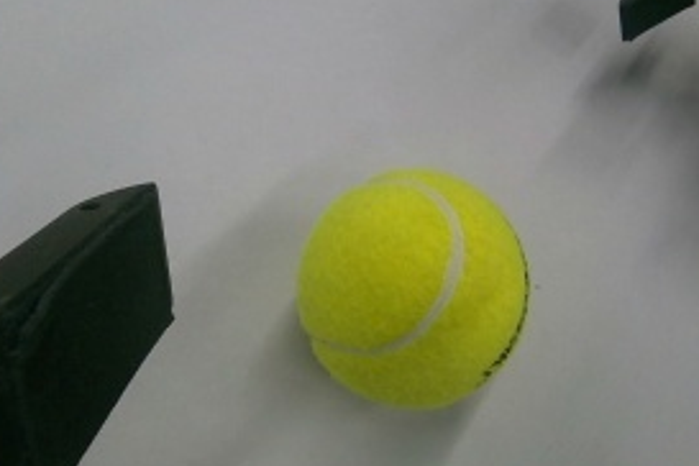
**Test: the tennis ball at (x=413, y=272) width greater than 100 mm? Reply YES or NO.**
NO

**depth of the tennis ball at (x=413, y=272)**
132 mm

